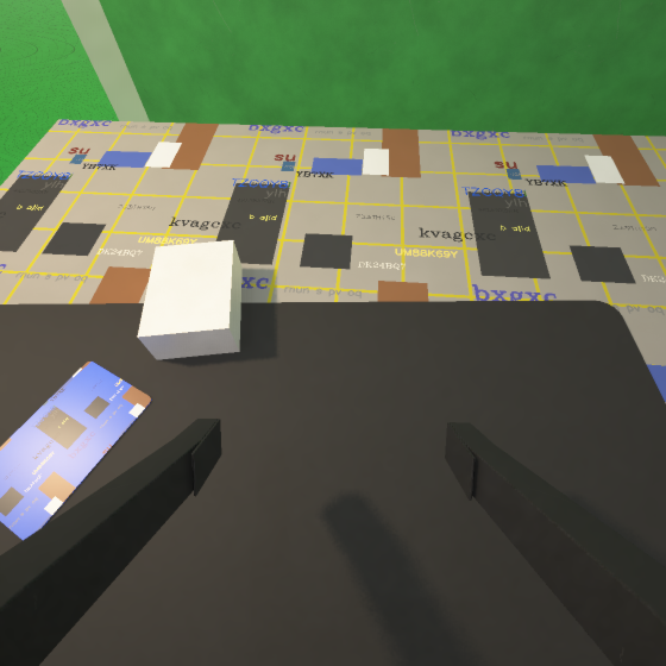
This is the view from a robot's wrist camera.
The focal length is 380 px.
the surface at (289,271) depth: 28cm
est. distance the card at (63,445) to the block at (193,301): 11cm
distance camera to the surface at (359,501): 19cm
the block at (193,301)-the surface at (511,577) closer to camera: the surface at (511,577)
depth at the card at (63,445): 21cm
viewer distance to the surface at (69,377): 23cm
